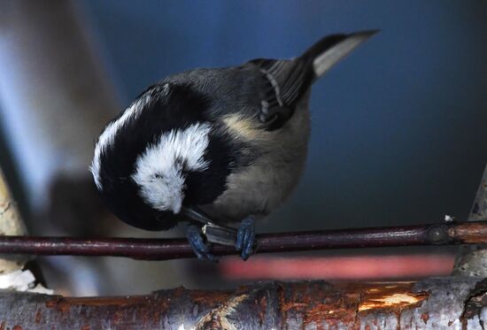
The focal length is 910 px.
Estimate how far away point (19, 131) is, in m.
0.317
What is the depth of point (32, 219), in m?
0.328
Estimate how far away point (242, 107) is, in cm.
27.9
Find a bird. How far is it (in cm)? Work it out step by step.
Position in the image: (215, 144)
Edges: (109, 208), (377, 30)
Size in pixels = √((377 - 109)² + (208 - 30)²) = 322 px
Real size ≈ 9.5 cm
Distance = focal length × real size / size in pixels = 910 × 9.5 / 322 = 26.8 cm
